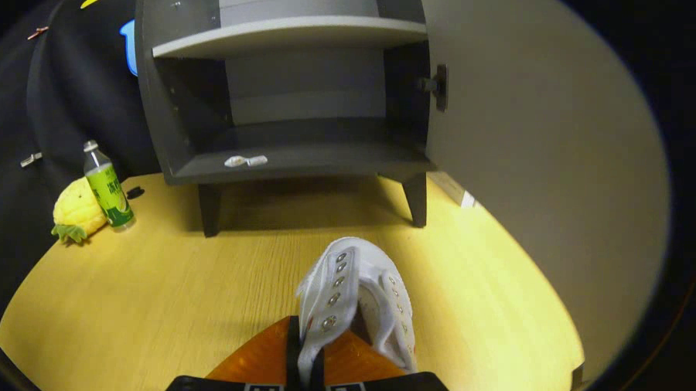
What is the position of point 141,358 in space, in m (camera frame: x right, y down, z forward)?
(-0.192, 0.181, 0.130)

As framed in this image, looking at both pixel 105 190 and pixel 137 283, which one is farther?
pixel 105 190

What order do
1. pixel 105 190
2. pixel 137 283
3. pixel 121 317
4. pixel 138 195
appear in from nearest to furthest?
pixel 121 317 → pixel 137 283 → pixel 105 190 → pixel 138 195

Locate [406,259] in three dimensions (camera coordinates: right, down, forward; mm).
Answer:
(71, 84, 285)

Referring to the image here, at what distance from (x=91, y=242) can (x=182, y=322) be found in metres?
0.330

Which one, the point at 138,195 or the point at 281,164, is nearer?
the point at 281,164

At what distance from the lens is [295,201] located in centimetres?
39.9

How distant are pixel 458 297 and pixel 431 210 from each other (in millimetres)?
178

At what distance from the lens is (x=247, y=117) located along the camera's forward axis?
478 millimetres

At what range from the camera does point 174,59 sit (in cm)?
23.5

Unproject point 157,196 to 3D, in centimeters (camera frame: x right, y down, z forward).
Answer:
(-40.9, -0.5, 43.8)

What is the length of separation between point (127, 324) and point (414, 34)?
512mm

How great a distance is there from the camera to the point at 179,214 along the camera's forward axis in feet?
1.212

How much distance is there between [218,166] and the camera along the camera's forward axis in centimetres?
25.9

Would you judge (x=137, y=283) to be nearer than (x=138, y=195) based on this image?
Yes

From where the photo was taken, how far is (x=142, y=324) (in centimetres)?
16.9

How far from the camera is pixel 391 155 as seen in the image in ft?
0.982

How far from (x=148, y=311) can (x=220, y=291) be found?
0.095 meters

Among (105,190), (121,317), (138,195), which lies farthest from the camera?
(138,195)

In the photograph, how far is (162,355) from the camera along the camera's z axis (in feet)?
0.468

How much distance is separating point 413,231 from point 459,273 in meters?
0.096

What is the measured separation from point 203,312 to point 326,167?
0.219 metres

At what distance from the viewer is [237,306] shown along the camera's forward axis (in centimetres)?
21.3
